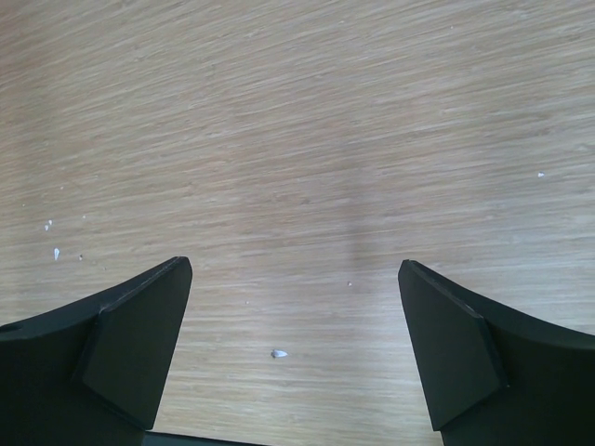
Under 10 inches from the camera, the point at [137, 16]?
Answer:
no
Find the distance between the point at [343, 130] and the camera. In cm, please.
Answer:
35.3 centimetres
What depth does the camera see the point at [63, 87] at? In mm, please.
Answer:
497 millimetres
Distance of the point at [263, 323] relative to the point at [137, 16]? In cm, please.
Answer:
40.9 centimetres
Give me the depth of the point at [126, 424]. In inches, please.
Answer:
3.8 inches
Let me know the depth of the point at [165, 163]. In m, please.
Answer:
0.429 metres
